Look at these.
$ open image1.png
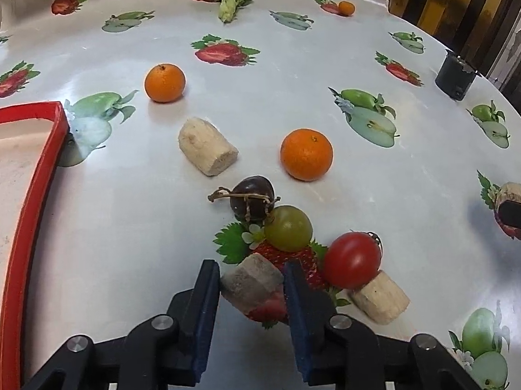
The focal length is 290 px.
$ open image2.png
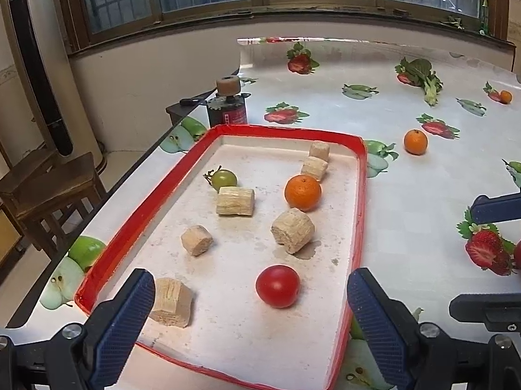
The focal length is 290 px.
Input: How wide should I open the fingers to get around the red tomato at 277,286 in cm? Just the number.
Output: 3.3
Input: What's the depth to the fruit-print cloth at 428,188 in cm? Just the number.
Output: 29.2
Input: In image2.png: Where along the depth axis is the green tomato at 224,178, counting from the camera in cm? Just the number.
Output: 30.9
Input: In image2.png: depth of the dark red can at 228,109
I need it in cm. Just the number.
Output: 39.0
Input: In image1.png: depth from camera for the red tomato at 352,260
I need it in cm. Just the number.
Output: 14.0
